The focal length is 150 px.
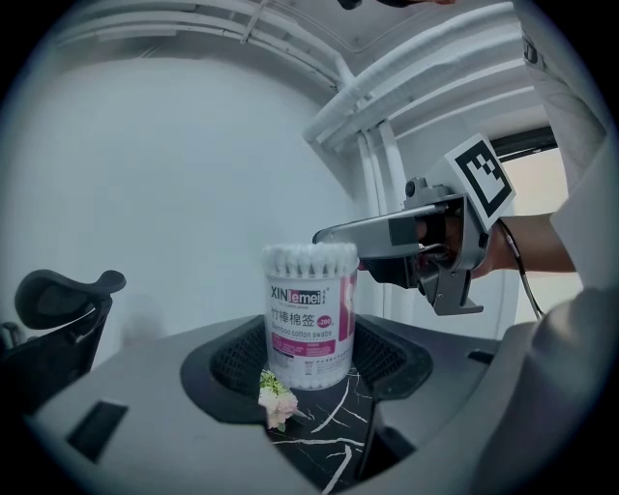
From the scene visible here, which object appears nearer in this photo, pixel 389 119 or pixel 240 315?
pixel 240 315

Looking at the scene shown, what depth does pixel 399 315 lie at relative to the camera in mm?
781

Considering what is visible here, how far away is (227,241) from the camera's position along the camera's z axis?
2.278ft

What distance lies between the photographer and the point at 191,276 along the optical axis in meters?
0.578

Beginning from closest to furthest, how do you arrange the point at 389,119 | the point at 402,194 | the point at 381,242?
the point at 381,242 → the point at 402,194 → the point at 389,119

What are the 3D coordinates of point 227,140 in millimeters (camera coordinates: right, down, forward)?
(-490, -642, 704)

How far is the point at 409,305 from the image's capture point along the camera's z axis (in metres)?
0.744

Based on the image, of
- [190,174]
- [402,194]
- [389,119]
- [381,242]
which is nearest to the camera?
[381,242]

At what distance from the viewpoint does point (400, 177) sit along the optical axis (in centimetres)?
79.8

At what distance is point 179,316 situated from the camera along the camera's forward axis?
1.698 ft

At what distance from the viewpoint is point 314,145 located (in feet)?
3.682

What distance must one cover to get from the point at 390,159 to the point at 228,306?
52.41 inches

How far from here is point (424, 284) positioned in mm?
115

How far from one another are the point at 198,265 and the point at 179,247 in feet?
0.409

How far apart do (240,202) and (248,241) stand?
220 millimetres

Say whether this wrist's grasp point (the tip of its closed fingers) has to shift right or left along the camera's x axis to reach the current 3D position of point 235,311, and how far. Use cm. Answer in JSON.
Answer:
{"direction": "left", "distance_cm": 39.0}

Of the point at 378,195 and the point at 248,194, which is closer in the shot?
the point at 248,194

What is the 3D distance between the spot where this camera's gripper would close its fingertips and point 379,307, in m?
0.994

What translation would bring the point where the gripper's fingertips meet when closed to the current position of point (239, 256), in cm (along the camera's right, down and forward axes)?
(-37.1, 0.0, 61.2)

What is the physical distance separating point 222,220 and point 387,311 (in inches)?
44.59

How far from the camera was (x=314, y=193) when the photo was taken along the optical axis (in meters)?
1.065

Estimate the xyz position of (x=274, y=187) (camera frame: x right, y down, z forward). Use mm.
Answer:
(-219, -377, 875)

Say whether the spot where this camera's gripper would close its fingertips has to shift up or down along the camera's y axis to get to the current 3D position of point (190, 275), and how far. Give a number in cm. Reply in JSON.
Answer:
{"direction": "down", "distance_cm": 8.2}

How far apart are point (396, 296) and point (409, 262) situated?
33.57 inches

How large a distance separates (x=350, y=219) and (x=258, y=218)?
2.727 feet

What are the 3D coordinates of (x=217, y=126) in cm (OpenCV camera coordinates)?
(-56.5, -74.5, 66.1)

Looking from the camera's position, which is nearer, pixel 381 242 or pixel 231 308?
pixel 381 242
